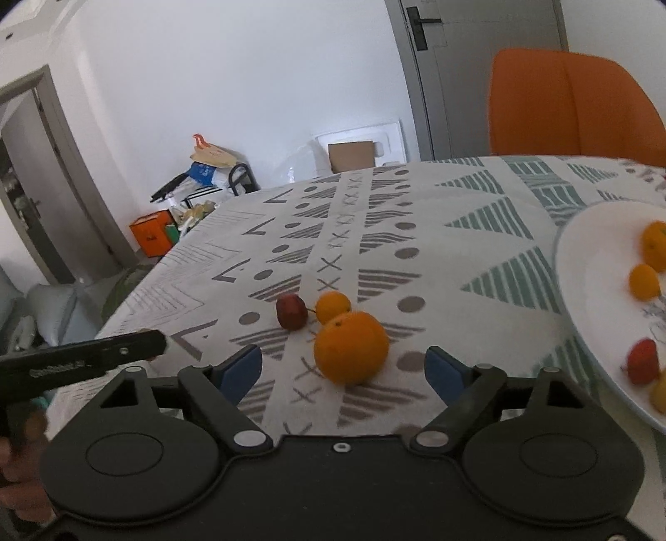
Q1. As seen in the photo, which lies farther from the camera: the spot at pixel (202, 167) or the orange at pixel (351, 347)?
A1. The spot at pixel (202, 167) is the farther one.

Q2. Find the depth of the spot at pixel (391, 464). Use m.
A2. Close to 0.05m.

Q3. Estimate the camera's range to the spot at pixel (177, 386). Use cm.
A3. It's 8cm away.

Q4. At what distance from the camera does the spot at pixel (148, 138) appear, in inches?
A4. The spot at pixel (148, 138) sits about 67in away.

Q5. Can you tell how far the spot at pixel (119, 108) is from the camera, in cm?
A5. 156cm, roughly.

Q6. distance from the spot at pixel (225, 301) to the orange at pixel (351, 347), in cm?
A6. About 15cm.

